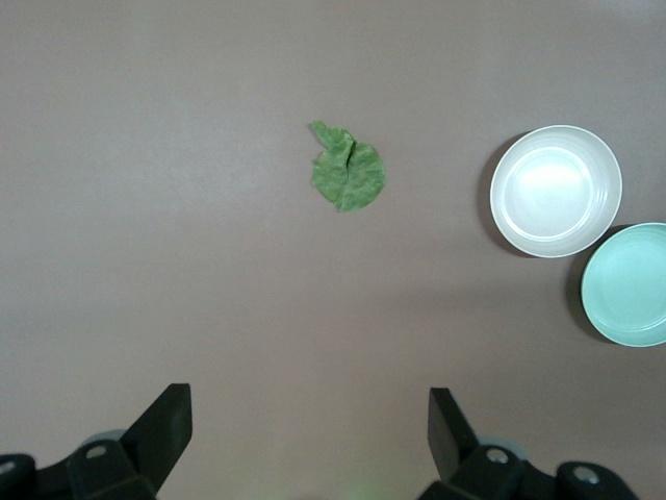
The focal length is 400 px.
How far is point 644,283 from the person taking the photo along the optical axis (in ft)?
2.097

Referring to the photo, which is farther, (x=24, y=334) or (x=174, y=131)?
(x=24, y=334)

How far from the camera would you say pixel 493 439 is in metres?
0.690

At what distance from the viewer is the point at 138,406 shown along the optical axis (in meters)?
0.688

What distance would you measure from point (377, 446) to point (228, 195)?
0.491 m

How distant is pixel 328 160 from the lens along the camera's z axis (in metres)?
0.623

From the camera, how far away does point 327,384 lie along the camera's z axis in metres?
0.679

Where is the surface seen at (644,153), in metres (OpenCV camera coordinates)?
(0.477, -0.156, 0.618)

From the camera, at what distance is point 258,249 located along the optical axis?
2.121 ft

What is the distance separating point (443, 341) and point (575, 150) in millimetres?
359

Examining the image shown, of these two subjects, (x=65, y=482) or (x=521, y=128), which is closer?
(x=65, y=482)

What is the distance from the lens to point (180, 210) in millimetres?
639

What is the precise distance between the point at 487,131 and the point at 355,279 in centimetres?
30.7

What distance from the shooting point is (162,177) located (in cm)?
63.2

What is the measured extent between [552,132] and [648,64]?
179 millimetres

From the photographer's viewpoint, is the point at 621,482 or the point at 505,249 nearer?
the point at 621,482

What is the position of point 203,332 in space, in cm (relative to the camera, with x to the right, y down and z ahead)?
(-22.0, 13.0, 66.8)

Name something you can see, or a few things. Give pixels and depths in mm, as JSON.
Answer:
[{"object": "beige plate", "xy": [556, 191], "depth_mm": 619}, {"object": "lettuce", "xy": [348, 172], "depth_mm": 624}, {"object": "mint-green plate", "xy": [629, 283], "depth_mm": 640}]
